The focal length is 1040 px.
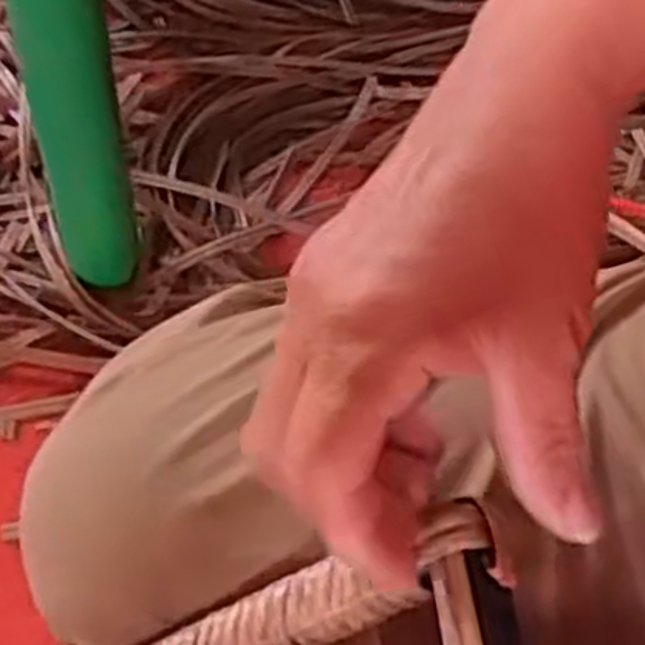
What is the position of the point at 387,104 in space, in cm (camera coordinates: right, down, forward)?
(6.6, -22.2, 103.7)

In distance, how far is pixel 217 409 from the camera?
355mm

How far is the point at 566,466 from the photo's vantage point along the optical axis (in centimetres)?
26.9

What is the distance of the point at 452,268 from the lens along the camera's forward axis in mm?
244

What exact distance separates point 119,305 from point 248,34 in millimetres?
388

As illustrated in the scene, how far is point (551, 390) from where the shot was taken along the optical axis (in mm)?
260

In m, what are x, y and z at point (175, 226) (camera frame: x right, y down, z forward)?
(-0.125, -0.085, 0.908)

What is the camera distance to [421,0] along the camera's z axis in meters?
1.104

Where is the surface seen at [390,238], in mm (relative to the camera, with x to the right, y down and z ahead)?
(17, -20, 249)

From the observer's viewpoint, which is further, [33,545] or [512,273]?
[33,545]

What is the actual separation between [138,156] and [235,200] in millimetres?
130

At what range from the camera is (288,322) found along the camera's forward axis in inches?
10.43

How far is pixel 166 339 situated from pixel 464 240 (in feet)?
0.565

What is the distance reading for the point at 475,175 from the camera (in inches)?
9.77

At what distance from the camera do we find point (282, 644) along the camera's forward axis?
0.329 meters

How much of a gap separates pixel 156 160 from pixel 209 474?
68.6 centimetres

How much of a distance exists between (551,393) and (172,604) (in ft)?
0.525

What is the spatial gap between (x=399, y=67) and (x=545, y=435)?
849 millimetres

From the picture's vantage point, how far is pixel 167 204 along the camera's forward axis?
0.904 m
